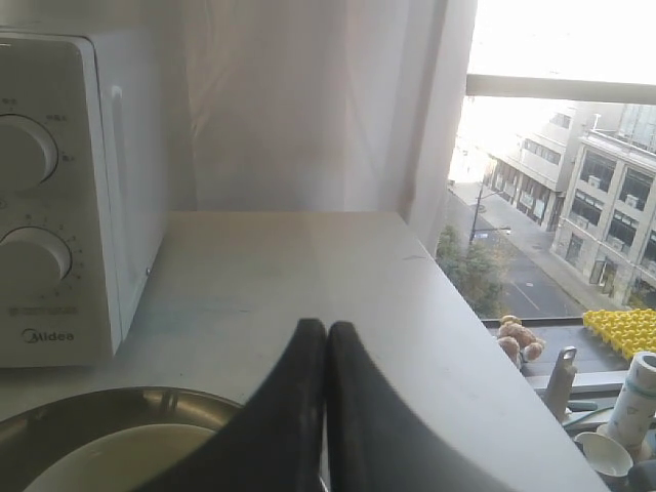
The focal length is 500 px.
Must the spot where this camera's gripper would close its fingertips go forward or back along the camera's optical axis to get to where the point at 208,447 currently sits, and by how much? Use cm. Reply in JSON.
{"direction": "back", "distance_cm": 5.3}

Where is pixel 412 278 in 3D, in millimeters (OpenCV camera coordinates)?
(104, 65, 611)

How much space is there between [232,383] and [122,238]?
0.499 feet

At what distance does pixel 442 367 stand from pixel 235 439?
41.3cm

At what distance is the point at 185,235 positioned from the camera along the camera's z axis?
2.252ft

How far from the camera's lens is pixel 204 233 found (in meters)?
0.70

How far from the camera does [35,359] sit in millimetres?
390

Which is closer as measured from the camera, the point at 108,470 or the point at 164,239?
the point at 108,470

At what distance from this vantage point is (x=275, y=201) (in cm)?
84.6

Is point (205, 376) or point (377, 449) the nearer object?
point (377, 449)

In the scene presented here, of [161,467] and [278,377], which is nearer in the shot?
[278,377]

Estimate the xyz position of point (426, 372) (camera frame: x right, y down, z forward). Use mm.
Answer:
(88, 130, 446)

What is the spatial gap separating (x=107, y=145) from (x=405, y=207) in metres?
0.59

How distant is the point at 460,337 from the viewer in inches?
19.70

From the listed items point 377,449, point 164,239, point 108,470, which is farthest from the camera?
point 164,239

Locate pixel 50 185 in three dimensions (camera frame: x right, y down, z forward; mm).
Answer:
(-181, -26, 334)

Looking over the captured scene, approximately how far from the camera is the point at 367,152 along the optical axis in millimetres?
833

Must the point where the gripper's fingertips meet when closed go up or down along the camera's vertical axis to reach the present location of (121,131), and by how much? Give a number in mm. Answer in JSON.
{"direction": "up", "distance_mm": 107}

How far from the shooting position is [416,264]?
64.8 cm

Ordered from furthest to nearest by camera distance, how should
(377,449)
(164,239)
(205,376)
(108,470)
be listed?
1. (164,239)
2. (205,376)
3. (108,470)
4. (377,449)

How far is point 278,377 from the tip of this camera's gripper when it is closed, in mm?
33

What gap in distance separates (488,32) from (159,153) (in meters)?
0.61

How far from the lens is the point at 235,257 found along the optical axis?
2.078ft

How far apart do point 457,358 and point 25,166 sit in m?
0.38

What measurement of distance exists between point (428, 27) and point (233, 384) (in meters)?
0.60

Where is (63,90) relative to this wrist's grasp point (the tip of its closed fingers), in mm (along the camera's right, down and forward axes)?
(-161, -114, 192)

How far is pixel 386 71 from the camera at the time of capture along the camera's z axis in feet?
2.55
